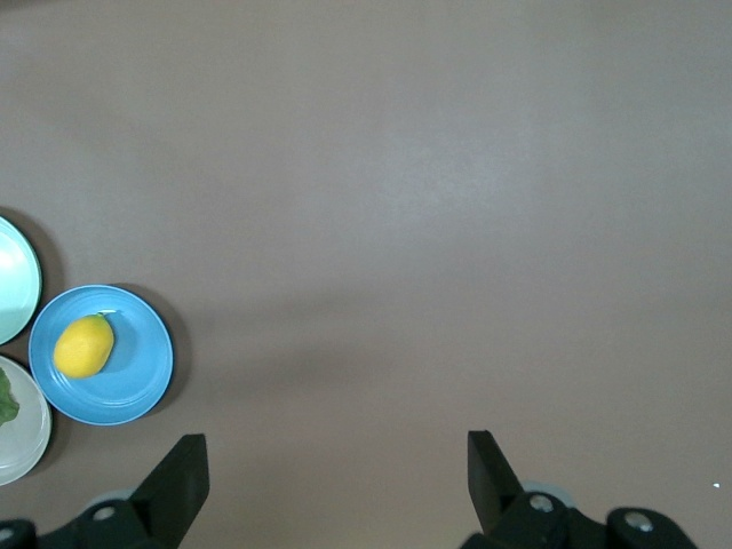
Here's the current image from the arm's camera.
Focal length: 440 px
Checking: how far is pixel x=663, y=301 from my camera right now? Answer in mm. Just the number.

610

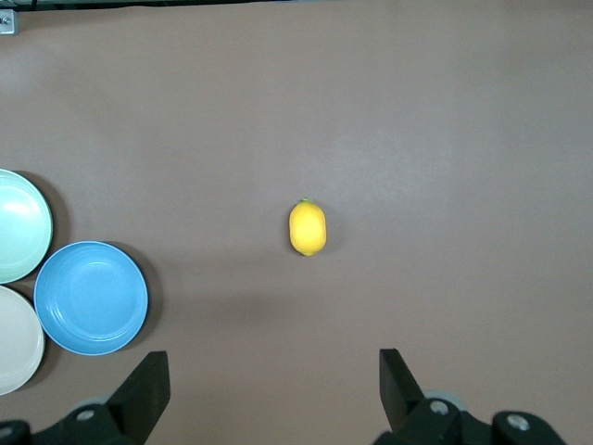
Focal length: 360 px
Checking: how far is pixel x=567, y=280 from my camera right now? Answer in mm. Just the number.

601

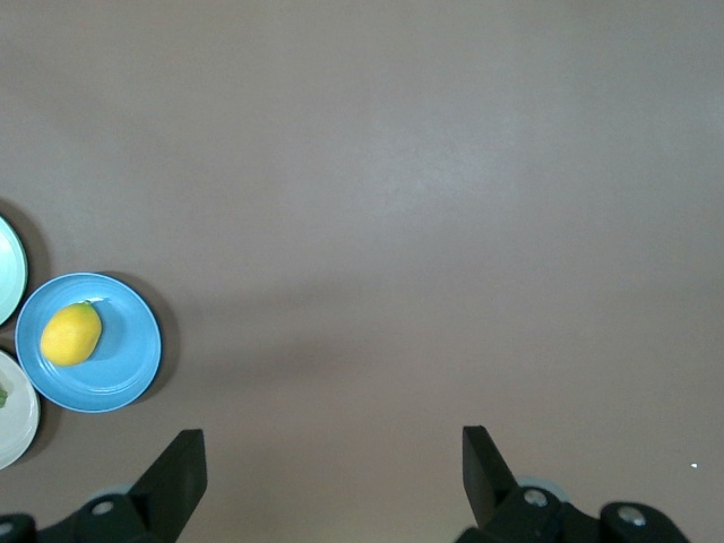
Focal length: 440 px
Checking: how far is pixel x=654, y=98 from my camera right now? Answer in mm. Just the number.

585

